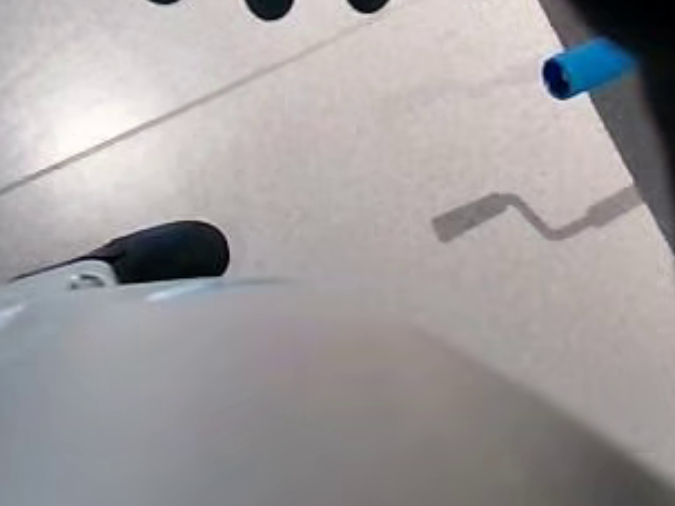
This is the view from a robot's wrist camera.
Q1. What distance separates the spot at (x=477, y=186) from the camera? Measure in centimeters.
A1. 60.3 centimeters.

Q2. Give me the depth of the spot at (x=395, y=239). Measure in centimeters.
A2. 58.4 centimeters.

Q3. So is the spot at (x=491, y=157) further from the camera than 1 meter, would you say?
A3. No.

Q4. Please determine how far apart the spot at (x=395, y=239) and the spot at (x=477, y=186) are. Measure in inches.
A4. 3.5 inches.

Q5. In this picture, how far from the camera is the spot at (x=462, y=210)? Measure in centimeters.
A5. 59.8 centimeters.

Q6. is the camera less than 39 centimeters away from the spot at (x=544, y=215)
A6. No.

